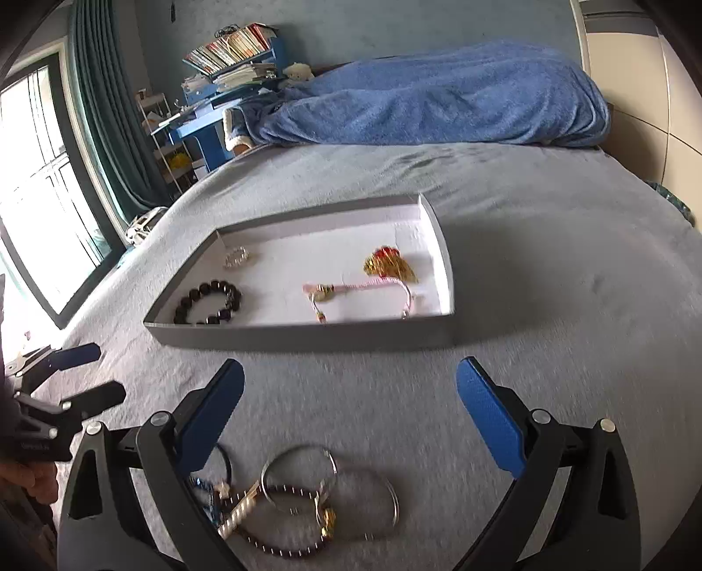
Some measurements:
[request] In this image, is the spot at pixel (339, 472) over 7 inches away from the camera? True or false?
[reply] false
[request] In this image, is the spot at pixel (238, 300) over 5 inches away from the camera? True or false?
[reply] true
[request] In this image, is the spot at pixel (445, 238) over 26 inches away from the camera? True or false?
[reply] false
[request] In this image, is the spot at pixel (316, 262) over 7.7 inches away from the camera? True or false?
[reply] true
[request] In this image, is the spot at pixel (247, 407) over 10 inches away from the camera? True or false?
[reply] false
[request] In this image, is the spot at pixel (259, 390) over 5 inches away from the camera? True or false?
[reply] true
